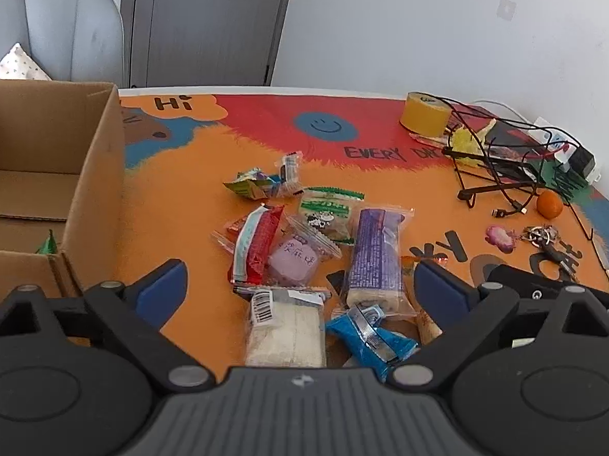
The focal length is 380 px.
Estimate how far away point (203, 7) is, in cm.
176.2
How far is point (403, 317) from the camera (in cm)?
26.6
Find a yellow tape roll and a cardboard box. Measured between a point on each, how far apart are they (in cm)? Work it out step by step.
Yellow tape roll: at (427, 115), depth ~ 57.9 cm
Cardboard box: at (15, 161), depth ~ 29.5 cm
Gap in the image plane ~ 48.1 cm
Depth gap = 57.9 - 29.5 = 28.4 cm
Straight-line distance = sqrt(gap in the image plane**2 + depth gap**2) = sqrt(48.1**2 + 28.4**2) = 55.9 cm
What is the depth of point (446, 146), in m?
0.58
